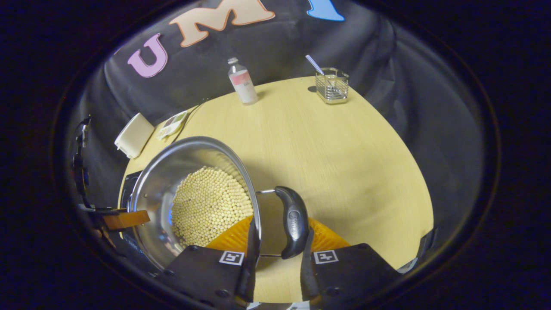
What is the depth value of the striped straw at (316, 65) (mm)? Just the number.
311
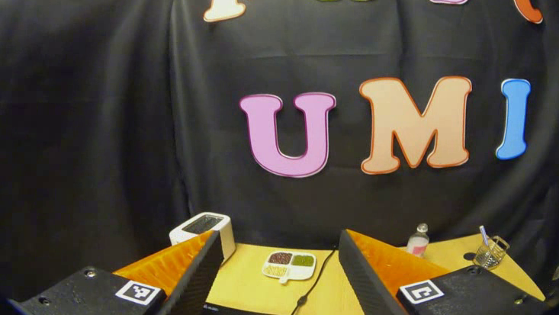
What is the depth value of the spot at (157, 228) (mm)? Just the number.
734
